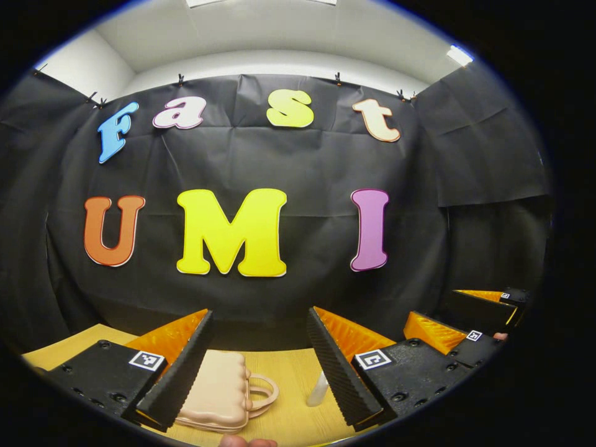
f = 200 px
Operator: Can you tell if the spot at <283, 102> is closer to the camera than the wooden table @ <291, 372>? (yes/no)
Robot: no
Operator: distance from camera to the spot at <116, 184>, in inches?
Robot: 16.8 in
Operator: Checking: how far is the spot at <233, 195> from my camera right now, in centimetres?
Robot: 50.6 cm
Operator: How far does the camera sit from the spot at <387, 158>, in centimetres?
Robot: 62.0 cm
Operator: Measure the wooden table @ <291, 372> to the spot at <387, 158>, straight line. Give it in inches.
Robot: 32.6 in
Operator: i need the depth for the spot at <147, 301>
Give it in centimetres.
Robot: 41.9 cm
